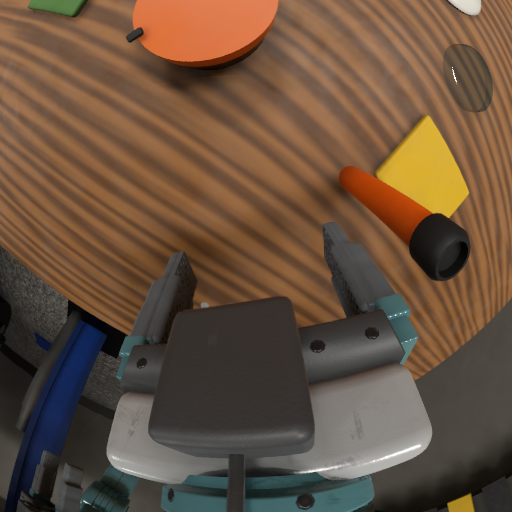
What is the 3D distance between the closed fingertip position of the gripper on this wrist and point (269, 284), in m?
0.134

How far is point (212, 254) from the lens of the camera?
0.855 feet

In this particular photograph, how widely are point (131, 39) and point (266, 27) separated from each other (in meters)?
0.097

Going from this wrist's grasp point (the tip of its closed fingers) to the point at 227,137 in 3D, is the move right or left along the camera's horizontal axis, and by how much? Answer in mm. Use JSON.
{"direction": "left", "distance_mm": 26}

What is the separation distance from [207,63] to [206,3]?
0.052 metres

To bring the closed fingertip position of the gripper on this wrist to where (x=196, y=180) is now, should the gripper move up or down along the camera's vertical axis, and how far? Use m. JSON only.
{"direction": "up", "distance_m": 0.073}

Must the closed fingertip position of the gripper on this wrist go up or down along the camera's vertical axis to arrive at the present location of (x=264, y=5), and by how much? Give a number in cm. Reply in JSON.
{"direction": "up", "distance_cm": 17.3}

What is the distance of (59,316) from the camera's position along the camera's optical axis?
1.622 m

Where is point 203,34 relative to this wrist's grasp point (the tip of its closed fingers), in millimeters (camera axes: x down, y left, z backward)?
(-152, 36, 54)

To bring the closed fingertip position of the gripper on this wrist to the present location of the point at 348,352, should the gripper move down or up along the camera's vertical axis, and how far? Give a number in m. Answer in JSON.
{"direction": "down", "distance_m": 0.030}

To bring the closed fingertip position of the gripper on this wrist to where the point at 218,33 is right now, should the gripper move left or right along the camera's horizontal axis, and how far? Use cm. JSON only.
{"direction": "left", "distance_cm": 2.6}

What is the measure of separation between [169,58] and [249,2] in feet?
0.233

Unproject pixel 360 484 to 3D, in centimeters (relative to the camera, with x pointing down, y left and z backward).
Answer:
(5.4, -2.5, -3.1)

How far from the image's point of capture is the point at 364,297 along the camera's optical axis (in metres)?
0.088

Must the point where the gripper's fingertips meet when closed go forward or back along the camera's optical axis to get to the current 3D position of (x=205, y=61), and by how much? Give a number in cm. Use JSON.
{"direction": "back", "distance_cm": 3.9}

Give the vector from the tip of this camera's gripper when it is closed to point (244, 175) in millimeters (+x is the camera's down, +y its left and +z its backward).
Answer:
(-76, 11, -55)

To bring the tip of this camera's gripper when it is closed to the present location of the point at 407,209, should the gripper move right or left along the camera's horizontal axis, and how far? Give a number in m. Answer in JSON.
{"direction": "right", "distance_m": 0.090}

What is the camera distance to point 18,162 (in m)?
0.175

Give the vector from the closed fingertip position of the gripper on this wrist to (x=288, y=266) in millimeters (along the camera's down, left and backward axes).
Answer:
(14, -39, -113)

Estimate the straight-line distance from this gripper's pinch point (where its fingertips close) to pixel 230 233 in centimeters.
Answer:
9.5
